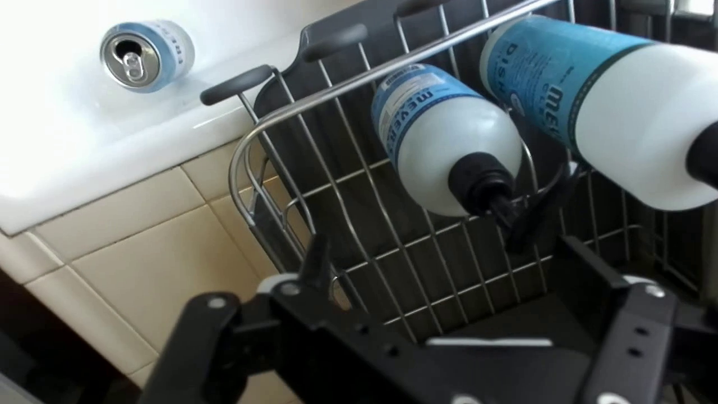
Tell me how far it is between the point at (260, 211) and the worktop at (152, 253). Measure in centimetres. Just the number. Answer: 19.4
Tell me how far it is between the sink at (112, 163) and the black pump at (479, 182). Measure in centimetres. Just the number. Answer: 32.4
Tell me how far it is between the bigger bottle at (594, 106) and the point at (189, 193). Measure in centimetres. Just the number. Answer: 33.5
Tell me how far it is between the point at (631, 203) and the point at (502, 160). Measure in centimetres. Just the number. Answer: 27.4
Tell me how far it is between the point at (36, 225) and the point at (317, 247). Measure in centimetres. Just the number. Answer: 36.8
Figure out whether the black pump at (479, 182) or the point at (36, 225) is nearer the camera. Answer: black pump at (479, 182)
